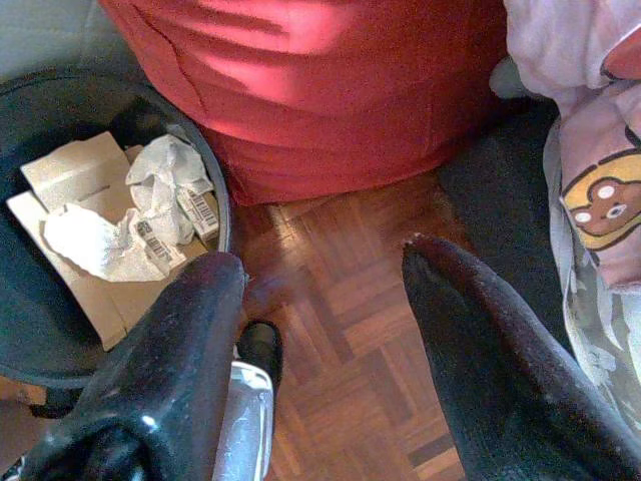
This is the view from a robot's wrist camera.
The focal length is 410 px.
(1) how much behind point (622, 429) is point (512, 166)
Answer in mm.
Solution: 357 millimeters
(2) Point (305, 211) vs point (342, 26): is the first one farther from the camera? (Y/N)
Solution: Y
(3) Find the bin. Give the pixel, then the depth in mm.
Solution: (41, 332), 426 millimeters
